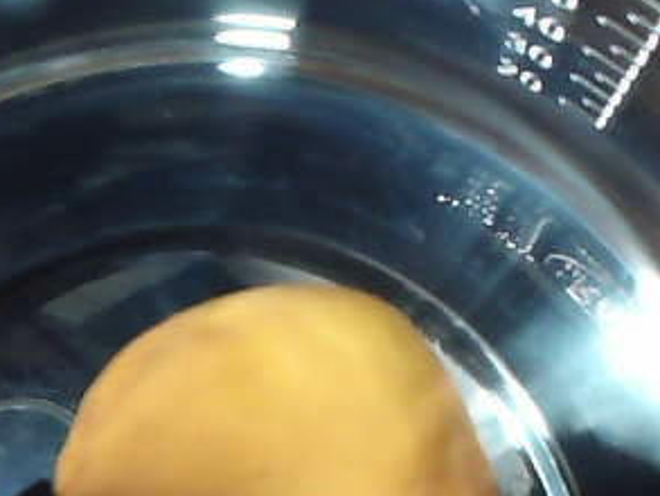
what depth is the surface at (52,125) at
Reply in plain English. Around 15.3 centimeters.
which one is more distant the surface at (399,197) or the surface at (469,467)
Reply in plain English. That's the surface at (399,197).
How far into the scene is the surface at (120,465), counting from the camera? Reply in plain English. About 10.8 centimeters from the camera.
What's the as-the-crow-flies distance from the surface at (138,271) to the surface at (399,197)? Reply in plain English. Roughly 4.8 centimeters.
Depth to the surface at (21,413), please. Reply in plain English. Estimated at 17.5 centimeters.
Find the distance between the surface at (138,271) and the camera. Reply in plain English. 17.2 centimeters, roughly.
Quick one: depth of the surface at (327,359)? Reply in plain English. It's roughly 11.2 centimeters from the lens.
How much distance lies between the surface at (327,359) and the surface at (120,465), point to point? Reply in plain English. Straight line: 2.5 centimeters.
